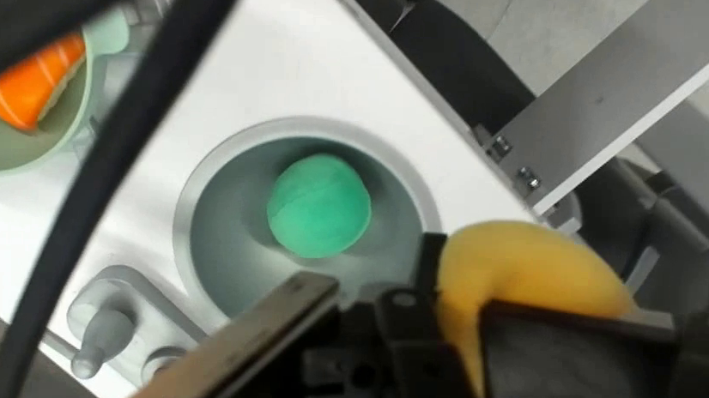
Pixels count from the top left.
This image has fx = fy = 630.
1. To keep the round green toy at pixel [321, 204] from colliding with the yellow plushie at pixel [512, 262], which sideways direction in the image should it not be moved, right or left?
Right
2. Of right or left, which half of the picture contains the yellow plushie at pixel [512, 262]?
Right
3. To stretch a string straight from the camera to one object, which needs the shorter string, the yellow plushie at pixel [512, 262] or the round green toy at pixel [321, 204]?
The yellow plushie
